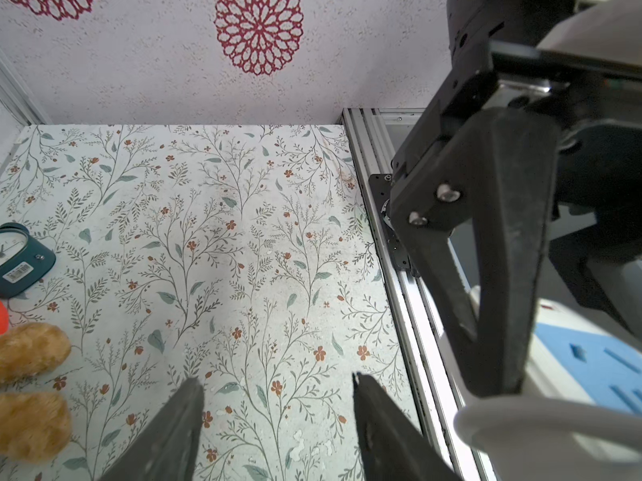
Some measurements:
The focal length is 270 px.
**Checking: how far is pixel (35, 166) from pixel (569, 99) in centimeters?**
about 74.4 centimeters

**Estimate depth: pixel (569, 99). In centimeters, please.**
about 9.1 centimeters

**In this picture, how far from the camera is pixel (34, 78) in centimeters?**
about 49.9 centimeters

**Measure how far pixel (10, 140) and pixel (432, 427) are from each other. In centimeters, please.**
about 89.1 centimeters

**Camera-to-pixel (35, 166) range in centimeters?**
about 46.1 centimeters

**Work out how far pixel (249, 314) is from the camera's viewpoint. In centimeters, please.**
about 39.8 centimeters

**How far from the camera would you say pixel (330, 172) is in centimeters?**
about 56.3 centimeters

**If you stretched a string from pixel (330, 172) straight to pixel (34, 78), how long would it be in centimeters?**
about 66.2 centimeters

